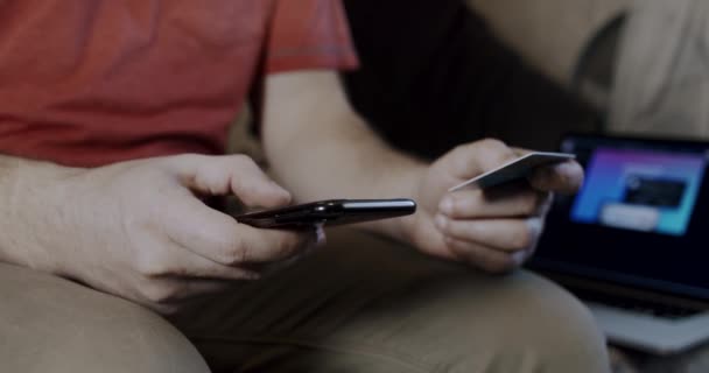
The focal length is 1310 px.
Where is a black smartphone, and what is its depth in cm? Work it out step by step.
Location: (328, 212)
Edge pixels: (237, 219), (414, 205)
Size in the image = sqrt((414 - 237)^2 + (219 - 205)^2) = 178 px
Physical size: about 12.5 cm
Distance = focal length * physical size / size in the image = 1310 * 12.5 / 178 = 92.0 cm
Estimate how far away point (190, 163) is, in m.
0.998
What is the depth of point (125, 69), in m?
1.211
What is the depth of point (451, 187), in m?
1.143
